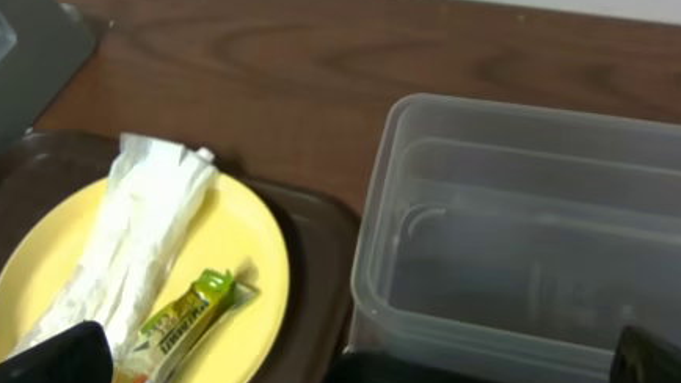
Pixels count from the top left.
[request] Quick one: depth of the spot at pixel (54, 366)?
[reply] Around 81 millimeters.
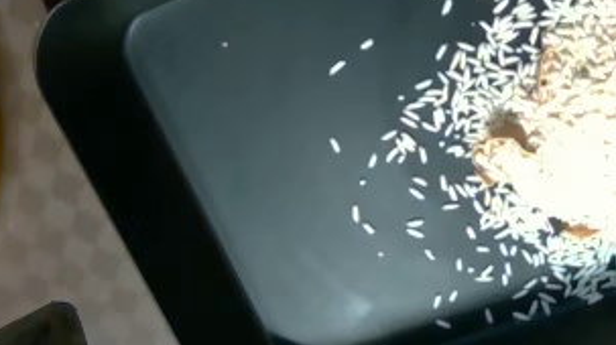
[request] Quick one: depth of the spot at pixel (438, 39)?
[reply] Around 229 millimeters.
